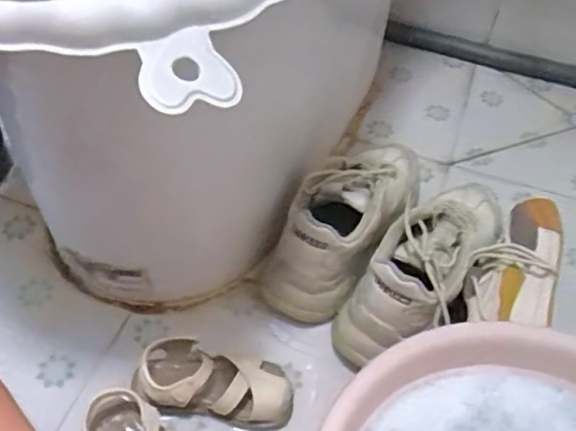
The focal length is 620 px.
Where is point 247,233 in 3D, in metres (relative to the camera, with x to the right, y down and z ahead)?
(-0.047, 0.021, 0.713)

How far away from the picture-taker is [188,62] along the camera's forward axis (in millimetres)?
364

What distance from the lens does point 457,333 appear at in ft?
1.748

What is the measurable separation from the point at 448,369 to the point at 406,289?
8.4cm

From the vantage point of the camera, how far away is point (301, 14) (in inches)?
49.06

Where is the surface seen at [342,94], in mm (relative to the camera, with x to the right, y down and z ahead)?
(119, -265, 1347)

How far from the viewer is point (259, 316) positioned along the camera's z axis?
703 millimetres

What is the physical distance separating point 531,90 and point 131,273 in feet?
2.465

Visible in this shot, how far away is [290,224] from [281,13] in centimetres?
75.0

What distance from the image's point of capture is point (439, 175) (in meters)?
0.887

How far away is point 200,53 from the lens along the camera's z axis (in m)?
0.367

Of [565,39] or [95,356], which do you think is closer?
[95,356]

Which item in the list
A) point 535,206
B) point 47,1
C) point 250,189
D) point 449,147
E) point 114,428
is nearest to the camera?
point 47,1

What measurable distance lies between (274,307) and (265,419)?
128 mm

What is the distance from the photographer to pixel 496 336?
53.2cm

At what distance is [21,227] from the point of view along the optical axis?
2.490ft

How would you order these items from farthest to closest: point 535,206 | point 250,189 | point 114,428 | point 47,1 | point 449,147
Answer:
point 449,147, point 535,206, point 250,189, point 114,428, point 47,1

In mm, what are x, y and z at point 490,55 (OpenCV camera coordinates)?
(350, -277, 1070)

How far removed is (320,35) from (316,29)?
0.015 metres

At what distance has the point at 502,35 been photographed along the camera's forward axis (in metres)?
1.085

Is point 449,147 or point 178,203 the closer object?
point 178,203

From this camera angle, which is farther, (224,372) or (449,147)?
(449,147)

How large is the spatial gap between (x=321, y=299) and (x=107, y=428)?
253mm
